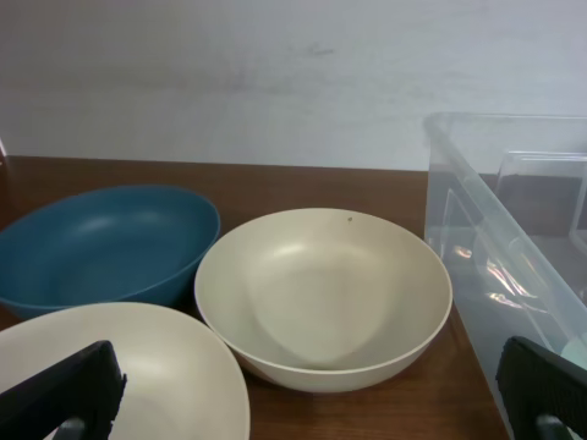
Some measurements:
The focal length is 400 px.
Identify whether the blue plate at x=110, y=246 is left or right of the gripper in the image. Should be left.
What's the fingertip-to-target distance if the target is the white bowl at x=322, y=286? Approximately 279 millimeters.
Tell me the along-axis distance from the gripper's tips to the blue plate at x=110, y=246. Looks like 299 millimeters.
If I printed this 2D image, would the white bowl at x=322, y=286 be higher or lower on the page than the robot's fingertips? In the 2D image, the white bowl at x=322, y=286 appears higher than the robot's fingertips.
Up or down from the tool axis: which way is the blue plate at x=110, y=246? Shift down.
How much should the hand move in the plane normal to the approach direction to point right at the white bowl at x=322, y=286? Move 7 millimeters right and 147 millimeters down.
